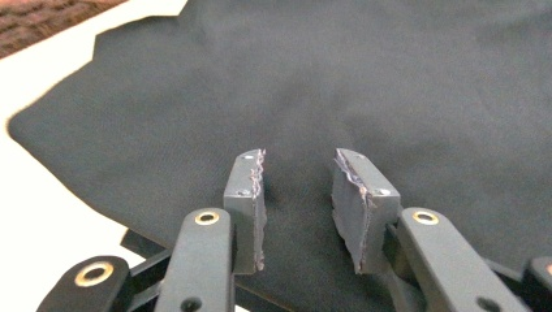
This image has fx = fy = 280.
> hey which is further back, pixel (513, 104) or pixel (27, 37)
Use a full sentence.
Of pixel (513, 104) and pixel (27, 37), the more distant from the viewpoint is pixel (27, 37).
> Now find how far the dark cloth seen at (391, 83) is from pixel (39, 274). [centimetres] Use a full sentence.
The segment joining pixel (39, 274) and the dark cloth seen at (391, 83) has a length of 21.5 centimeters.
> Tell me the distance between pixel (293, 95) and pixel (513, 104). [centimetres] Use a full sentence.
Measured in 3D, the distance from pixel (293, 95) to pixel (513, 104) is 11.7 centimeters.
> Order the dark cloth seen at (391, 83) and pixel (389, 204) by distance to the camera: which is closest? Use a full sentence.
In this photo, of the dark cloth seen at (391, 83) and pixel (389, 204), the one closer to the camera is pixel (389, 204).
